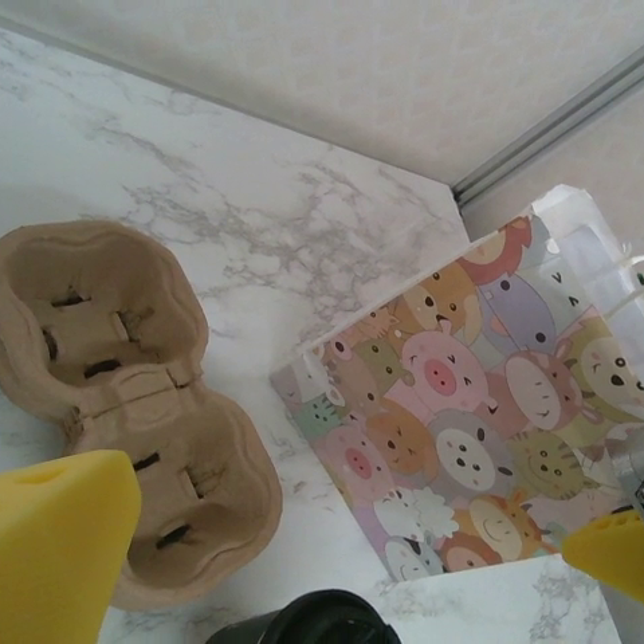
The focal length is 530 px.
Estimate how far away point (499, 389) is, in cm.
32.7
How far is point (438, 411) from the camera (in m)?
0.358
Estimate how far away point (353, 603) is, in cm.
27.8
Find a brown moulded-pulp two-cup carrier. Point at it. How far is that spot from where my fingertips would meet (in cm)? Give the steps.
Where the fingertips would meet: at (401, 483), depth: about 9.5 cm
Brown moulded-pulp two-cup carrier: at (90, 318), depth: about 32.1 cm
Ahead = object depth - fingertip depth = 32.1 - 9.5 = 22.6 cm
Right of the fingertips: about -18.9 cm
Down from the fingertips: about -3.0 cm
Straight-line distance = sqrt(ahead^2 + right^2 + down^2) = sqrt(22.6^2 + (-18.9)^2 + (-3.0)^2) = 29.6 cm
